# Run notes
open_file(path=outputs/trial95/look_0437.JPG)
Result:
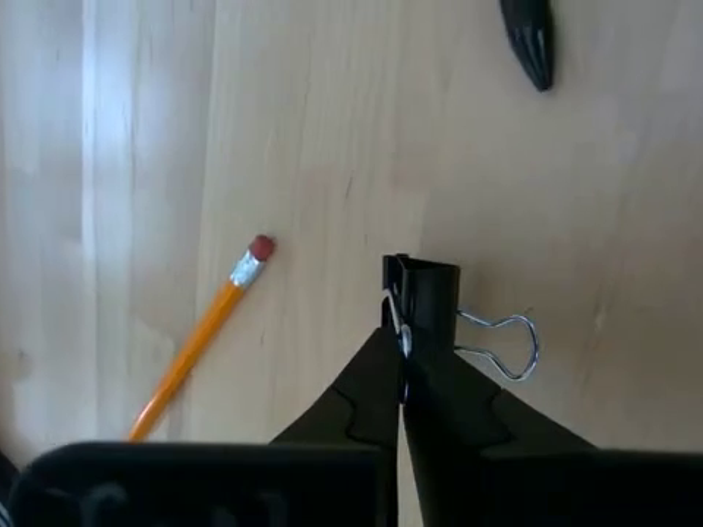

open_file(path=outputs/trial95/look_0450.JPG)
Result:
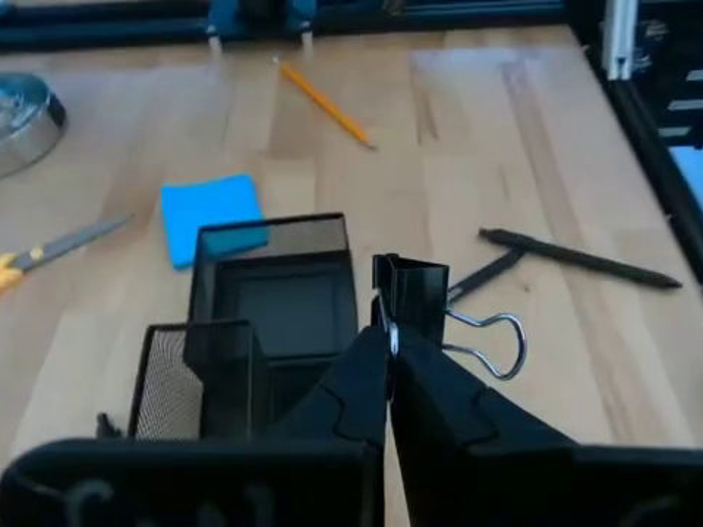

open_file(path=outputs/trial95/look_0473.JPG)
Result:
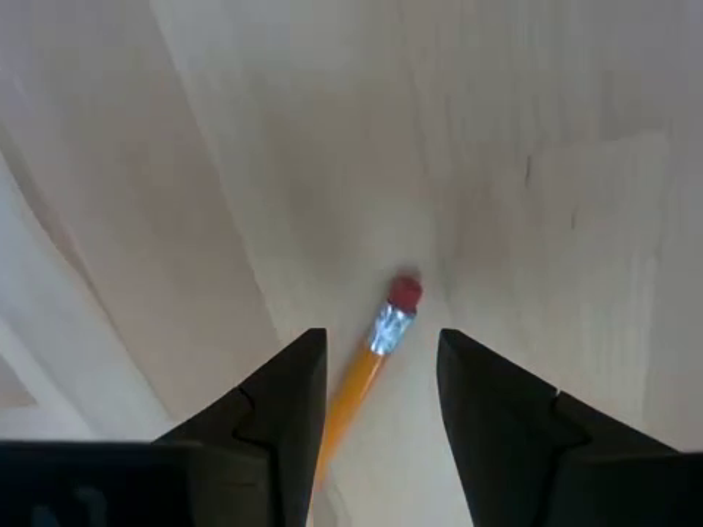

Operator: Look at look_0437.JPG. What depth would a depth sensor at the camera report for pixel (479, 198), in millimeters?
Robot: About 121mm.
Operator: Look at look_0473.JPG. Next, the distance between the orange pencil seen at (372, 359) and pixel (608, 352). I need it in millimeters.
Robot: About 58mm.
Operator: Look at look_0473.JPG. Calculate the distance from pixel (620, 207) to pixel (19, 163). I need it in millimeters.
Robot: About 137mm.
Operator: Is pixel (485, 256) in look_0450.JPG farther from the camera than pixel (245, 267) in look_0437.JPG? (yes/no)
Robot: Yes.
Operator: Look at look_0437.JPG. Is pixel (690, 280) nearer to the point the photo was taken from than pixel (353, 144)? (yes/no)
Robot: Yes.
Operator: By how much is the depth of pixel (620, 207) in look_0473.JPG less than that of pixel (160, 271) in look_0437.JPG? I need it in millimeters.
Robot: 100mm.
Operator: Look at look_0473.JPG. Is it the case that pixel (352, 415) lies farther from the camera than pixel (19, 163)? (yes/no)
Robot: Yes.
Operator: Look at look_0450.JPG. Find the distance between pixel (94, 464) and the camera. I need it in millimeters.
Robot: About 34mm.
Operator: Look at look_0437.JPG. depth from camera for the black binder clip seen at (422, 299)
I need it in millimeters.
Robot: About 108mm.
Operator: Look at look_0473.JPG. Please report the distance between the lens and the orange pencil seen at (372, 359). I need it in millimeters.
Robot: About 127mm.
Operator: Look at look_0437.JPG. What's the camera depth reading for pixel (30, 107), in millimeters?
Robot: About 254mm.
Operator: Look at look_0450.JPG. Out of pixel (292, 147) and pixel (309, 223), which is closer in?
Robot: Pixel (309, 223).
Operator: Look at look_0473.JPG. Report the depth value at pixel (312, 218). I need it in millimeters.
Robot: About 109mm.
